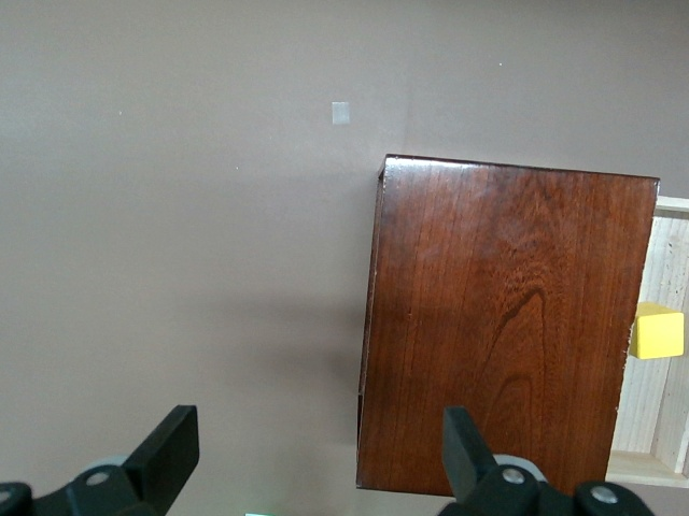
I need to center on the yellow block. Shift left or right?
right

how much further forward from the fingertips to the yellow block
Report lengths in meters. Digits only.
0.28

